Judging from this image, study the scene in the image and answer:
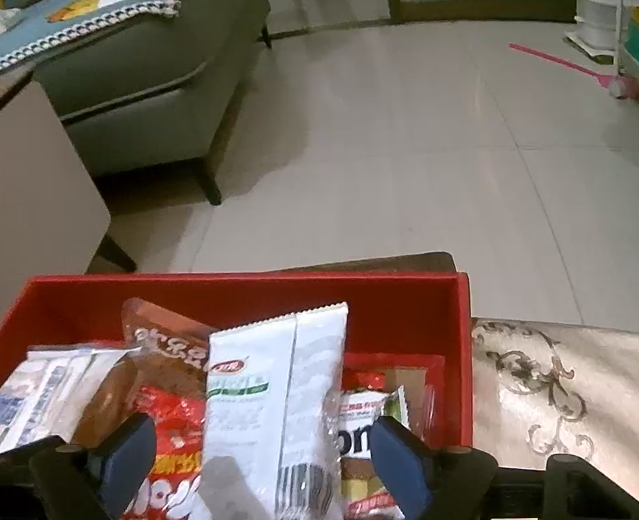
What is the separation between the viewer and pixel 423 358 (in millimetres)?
282

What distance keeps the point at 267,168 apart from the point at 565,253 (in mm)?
575

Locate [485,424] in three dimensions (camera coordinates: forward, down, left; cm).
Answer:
(24.8, 8.7, -9.2)

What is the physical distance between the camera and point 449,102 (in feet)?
3.463

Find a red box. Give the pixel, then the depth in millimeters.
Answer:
[463, 367], 200 millimeters

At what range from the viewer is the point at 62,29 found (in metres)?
0.617

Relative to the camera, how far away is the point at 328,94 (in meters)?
1.177

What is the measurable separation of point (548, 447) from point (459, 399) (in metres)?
0.085

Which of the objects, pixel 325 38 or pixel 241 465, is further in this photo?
pixel 325 38

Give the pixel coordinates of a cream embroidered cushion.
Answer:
[585, 393]

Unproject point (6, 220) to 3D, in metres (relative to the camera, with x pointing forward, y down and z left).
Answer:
(0.503, -0.056, 0.369)

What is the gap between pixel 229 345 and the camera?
0.239m

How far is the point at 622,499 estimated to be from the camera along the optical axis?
68 millimetres

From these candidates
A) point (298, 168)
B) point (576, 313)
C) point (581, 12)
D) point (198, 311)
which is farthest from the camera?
point (581, 12)

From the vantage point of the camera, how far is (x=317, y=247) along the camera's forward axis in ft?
2.556

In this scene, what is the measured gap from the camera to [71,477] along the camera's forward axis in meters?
0.074

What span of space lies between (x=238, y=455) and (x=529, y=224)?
2.259ft

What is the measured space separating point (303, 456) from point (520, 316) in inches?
20.86

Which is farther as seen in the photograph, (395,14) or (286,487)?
(395,14)

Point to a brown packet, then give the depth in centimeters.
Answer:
(162, 340), 26.9 centimeters
